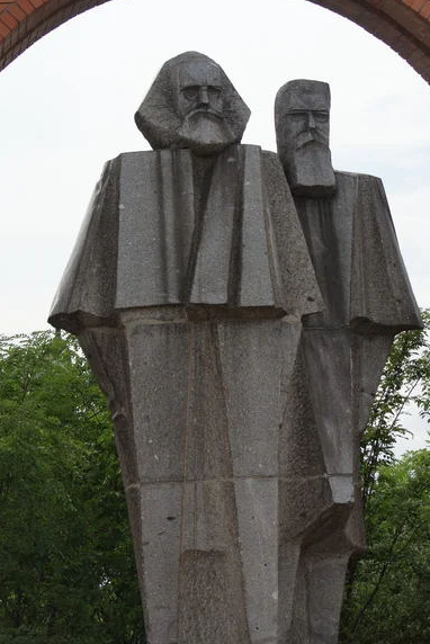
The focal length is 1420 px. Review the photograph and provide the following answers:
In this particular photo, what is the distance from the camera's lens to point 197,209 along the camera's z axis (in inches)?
273

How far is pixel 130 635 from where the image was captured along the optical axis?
480 inches

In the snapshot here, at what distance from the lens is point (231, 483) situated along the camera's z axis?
6.58m

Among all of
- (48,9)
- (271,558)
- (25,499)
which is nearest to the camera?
(271,558)

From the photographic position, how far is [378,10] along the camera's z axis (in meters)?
9.72

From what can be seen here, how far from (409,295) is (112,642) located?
5.57 meters

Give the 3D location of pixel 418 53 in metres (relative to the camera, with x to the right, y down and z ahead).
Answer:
(1.41, -1.86, 9.81)

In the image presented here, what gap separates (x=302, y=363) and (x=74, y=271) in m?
1.22

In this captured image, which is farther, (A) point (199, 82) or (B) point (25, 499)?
(B) point (25, 499)

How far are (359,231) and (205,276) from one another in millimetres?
1206

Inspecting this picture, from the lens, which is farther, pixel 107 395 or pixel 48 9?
pixel 48 9

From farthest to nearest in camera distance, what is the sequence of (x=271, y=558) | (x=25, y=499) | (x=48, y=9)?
(x=25, y=499) > (x=48, y=9) > (x=271, y=558)

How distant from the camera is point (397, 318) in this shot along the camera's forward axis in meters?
7.50

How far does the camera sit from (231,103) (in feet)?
23.4

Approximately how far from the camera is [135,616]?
1182 cm

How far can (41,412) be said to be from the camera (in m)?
12.4

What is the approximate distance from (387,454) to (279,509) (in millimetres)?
5812

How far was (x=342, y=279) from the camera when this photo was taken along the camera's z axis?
24.2ft

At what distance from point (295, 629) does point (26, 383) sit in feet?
23.8

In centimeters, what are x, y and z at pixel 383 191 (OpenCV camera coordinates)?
(91, -71, 770)

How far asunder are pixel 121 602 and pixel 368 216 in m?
5.90

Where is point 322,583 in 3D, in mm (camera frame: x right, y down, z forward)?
(545, 1326, 7185)
